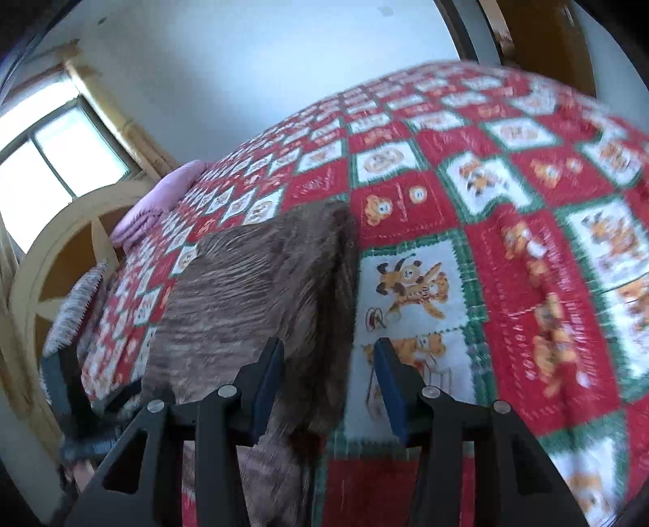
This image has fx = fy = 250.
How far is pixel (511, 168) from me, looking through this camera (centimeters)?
It's 17.4 centimeters away.
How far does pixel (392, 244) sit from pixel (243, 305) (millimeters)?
The distance is about 125 millimeters.
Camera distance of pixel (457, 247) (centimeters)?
Looks like 15.9 centimeters.
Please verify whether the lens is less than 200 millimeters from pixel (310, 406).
yes
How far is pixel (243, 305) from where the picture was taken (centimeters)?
Pixel (243, 305) sits about 18.5 centimeters away.
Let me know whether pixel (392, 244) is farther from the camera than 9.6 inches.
no
